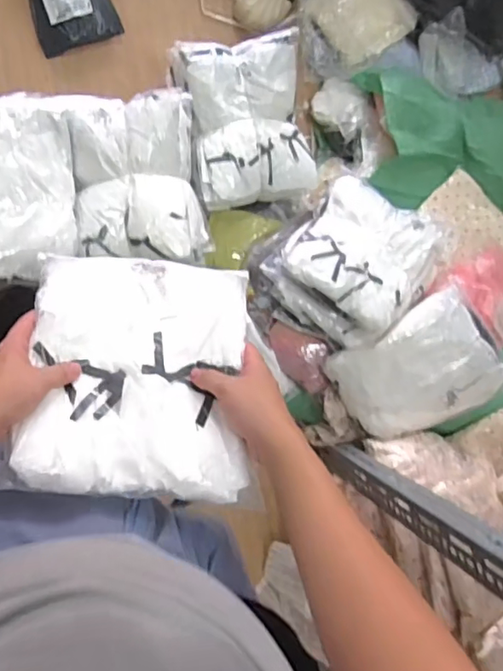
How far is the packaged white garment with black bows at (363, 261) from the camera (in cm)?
117.6
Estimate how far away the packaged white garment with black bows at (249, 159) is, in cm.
122.8
